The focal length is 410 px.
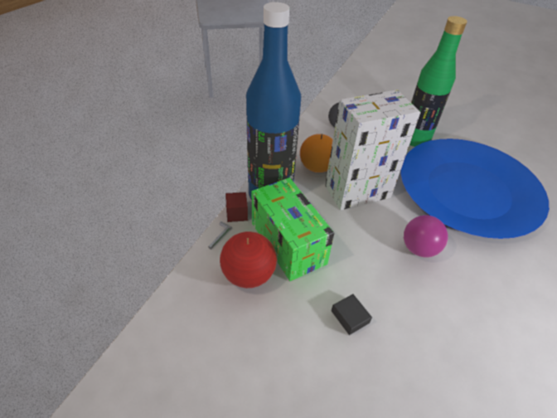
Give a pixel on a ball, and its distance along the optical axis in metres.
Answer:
(425, 236), 0.567 metres

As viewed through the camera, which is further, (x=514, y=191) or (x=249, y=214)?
(x=514, y=191)

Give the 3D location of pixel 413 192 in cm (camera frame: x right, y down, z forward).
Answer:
(22.6, -2.7, 67.9)

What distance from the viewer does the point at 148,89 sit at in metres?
2.610

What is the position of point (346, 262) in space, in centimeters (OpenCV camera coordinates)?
(10.1, 7.9, 59.7)

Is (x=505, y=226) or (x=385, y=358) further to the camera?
(x=505, y=226)

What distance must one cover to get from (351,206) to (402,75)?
477 millimetres

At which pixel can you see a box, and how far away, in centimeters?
(369, 147), 58.1 centimeters

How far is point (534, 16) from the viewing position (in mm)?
1257

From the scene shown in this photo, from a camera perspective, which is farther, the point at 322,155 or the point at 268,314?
the point at 322,155

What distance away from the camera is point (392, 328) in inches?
20.84

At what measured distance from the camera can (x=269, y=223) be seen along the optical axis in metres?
0.563

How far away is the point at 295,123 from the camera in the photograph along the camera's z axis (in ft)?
1.847

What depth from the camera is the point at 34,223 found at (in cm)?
182.9

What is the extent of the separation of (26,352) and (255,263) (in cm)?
133.0

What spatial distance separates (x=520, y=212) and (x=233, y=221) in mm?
471

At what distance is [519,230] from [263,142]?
0.421 metres

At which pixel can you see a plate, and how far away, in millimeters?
(475, 188), 710 millimeters

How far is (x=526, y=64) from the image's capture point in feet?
3.411

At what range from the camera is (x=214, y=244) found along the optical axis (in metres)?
0.605
